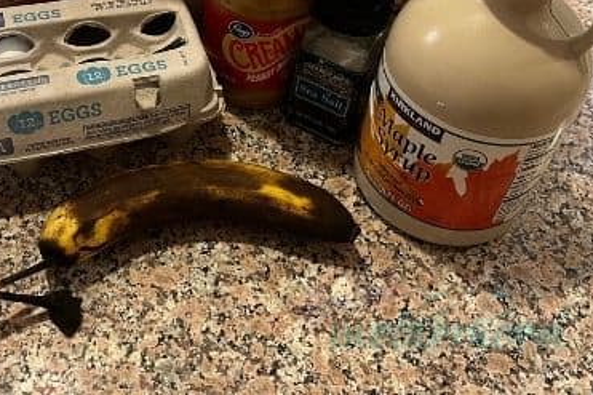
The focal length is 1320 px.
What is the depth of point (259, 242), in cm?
78.4
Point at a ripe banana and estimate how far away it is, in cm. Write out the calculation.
Position in the image: (192, 202)
Edge pixels: (48, 218), (333, 199)
Apparent size = sqrt((333 - 48)^2 + (218 - 199)^2) = 286 px
Physical size ≈ 16.7 cm
Distance from the camera = focal length * physical size / apparent size = 1320 * 16.7 / 286 = 77.1 cm
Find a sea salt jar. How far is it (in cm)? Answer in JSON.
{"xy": [339, 55], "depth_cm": 79.5}
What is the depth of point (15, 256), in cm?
77.6
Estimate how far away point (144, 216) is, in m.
0.77
